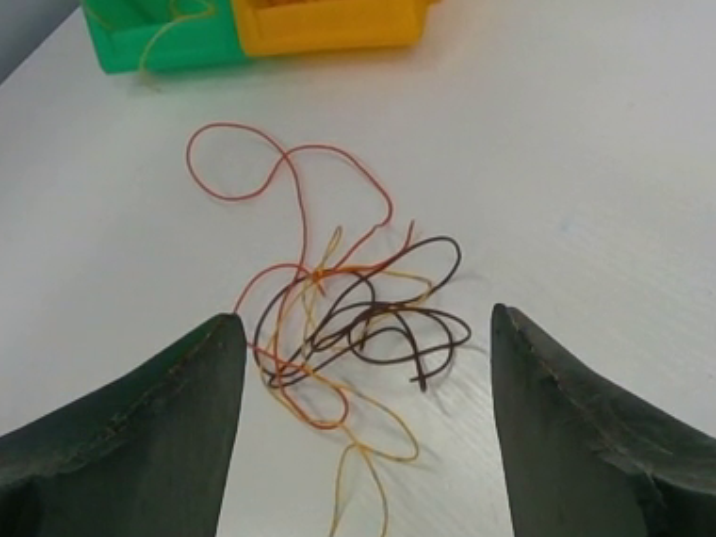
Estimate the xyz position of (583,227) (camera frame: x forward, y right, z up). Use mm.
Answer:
(361, 111, 20)

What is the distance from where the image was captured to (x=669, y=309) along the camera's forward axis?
0.327 meters

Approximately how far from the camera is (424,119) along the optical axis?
42.9 centimetres

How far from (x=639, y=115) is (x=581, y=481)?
0.336m

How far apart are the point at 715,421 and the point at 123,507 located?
0.278 m

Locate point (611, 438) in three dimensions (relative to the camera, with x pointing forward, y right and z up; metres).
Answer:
(0.083, 0.028, -0.019)

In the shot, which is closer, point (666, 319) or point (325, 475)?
point (666, 319)

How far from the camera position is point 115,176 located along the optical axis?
513 millimetres

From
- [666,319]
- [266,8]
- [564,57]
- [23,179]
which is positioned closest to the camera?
[666,319]

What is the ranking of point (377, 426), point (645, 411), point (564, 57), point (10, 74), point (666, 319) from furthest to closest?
1. point (10, 74)
2. point (564, 57)
3. point (377, 426)
4. point (666, 319)
5. point (645, 411)

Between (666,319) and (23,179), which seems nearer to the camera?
(666,319)

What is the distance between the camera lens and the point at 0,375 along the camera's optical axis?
47.1cm

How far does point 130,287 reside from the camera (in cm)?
46.1

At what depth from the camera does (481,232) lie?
1.254 feet

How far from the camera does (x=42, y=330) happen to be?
0.474 meters

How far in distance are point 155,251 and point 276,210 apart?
0.084m

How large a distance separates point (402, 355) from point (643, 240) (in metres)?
0.128

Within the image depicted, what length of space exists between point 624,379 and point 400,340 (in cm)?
10.9

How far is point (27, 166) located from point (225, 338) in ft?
1.598

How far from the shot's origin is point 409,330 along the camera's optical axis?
37.3cm

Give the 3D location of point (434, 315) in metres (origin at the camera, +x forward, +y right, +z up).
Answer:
(0.371, 0.038, -0.023)

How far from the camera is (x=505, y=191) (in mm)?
388
